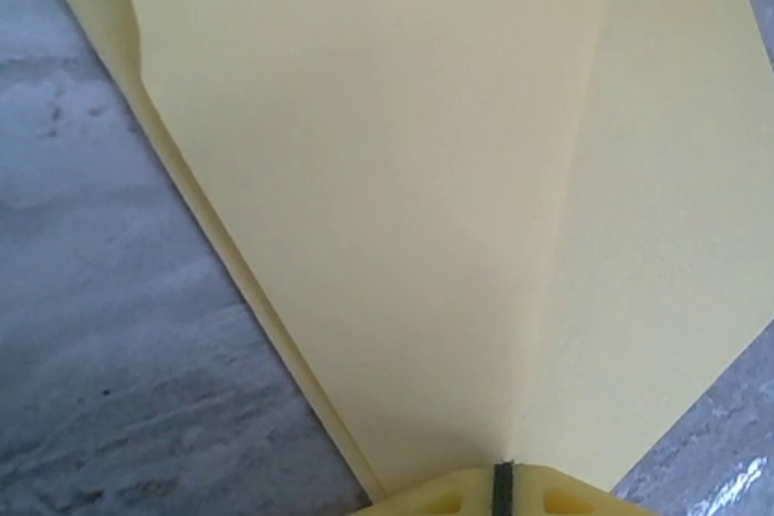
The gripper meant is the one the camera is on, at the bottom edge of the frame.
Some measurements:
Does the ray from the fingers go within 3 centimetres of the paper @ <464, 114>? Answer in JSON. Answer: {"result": false}
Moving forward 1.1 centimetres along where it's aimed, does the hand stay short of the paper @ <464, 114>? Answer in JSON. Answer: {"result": true}
